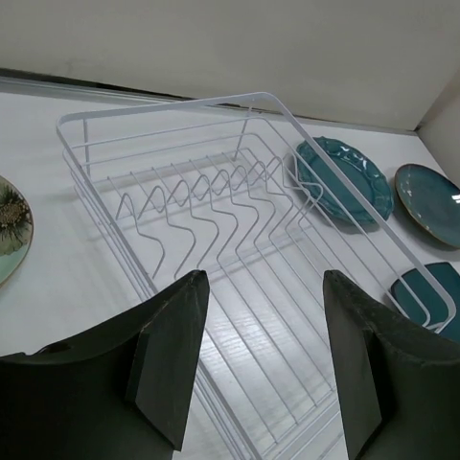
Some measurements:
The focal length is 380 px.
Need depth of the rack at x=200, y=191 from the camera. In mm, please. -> Approx. 547 mm
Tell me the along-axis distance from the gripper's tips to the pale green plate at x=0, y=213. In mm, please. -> Approx. 185 mm
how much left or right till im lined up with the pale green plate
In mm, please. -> Left 288 mm
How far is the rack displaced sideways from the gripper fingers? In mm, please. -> Left 107 mm
